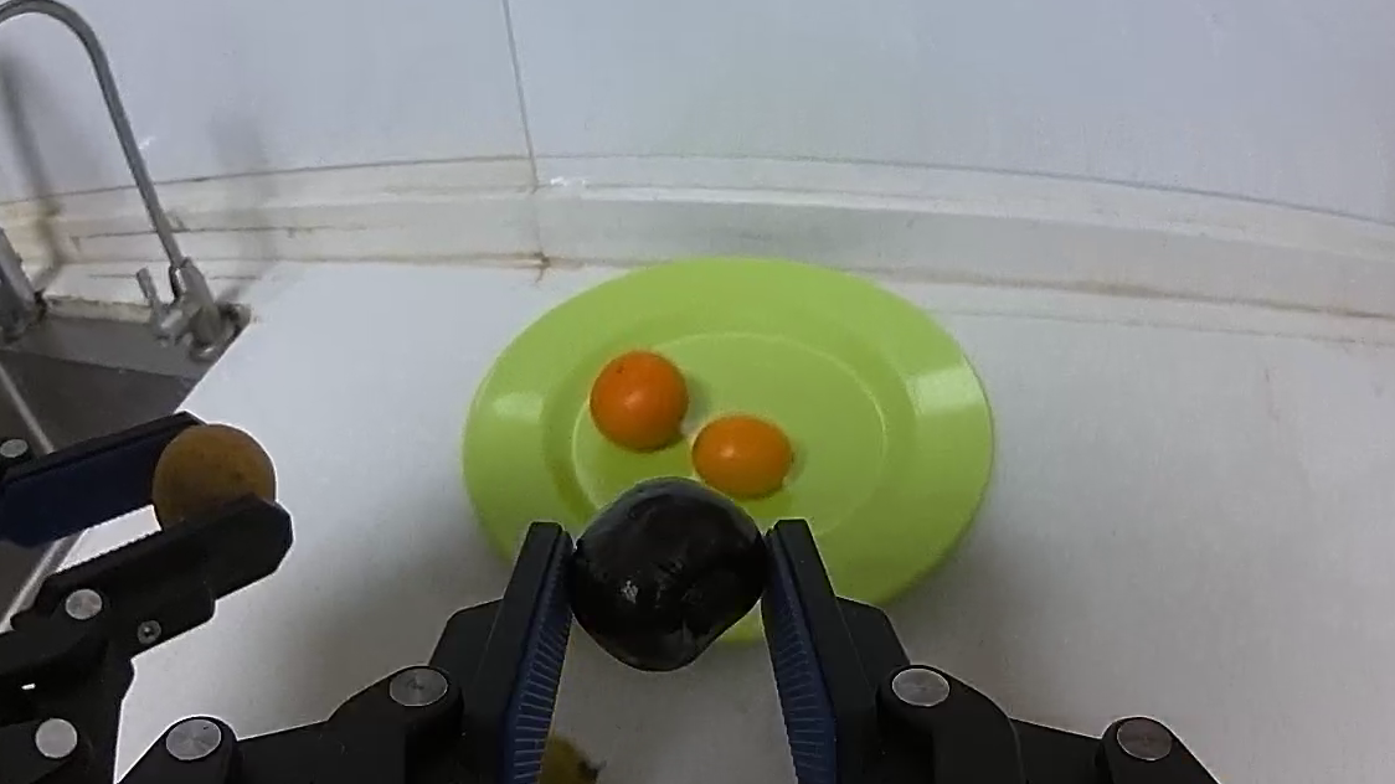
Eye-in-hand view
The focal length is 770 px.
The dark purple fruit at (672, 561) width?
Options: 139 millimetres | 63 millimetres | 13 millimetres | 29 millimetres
29 millimetres
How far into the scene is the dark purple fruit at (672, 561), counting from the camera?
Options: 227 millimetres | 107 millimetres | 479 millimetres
107 millimetres
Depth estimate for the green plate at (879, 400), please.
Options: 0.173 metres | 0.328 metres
0.328 metres
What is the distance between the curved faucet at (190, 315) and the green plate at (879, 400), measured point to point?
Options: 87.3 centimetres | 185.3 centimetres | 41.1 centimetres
41.1 centimetres
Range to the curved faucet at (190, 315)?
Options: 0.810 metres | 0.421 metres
0.421 metres
